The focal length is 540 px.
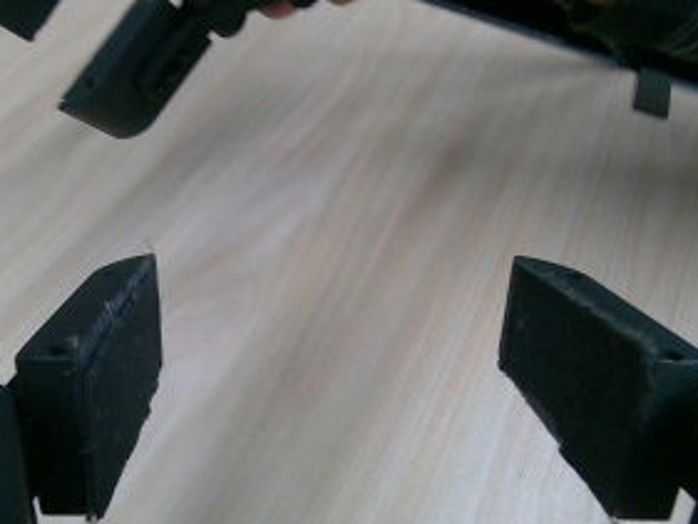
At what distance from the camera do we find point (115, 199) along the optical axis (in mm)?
273

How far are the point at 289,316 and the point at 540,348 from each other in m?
0.17

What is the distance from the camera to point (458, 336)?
256 millimetres

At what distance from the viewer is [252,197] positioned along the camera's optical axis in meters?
0.29

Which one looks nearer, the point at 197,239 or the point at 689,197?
the point at 197,239

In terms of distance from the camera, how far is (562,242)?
29.6 cm

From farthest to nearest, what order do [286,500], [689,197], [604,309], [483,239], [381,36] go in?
[381,36] → [689,197] → [483,239] → [286,500] → [604,309]

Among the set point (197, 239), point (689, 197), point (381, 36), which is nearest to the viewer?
point (197, 239)

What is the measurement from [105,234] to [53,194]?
41mm

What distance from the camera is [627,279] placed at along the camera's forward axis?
28.8 centimetres

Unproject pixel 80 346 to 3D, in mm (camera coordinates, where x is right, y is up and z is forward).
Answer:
(-34, -11, 65)

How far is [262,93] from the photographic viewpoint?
33.5cm

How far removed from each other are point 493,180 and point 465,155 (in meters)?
0.02

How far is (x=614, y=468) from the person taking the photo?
3.12 inches

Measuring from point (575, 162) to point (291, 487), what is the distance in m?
0.24

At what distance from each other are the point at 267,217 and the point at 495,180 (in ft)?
0.43

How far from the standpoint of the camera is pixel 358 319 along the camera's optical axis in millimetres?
254

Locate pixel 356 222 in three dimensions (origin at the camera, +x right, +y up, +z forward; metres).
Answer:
(0.003, 0.021, 0.286)

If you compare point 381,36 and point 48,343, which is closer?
point 48,343

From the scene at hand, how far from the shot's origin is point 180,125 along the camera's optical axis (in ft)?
1.02

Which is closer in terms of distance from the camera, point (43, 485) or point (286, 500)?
point (43, 485)

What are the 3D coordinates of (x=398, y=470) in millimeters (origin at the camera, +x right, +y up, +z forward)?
(19, -83, 218)

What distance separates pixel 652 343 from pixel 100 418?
0.240 ft
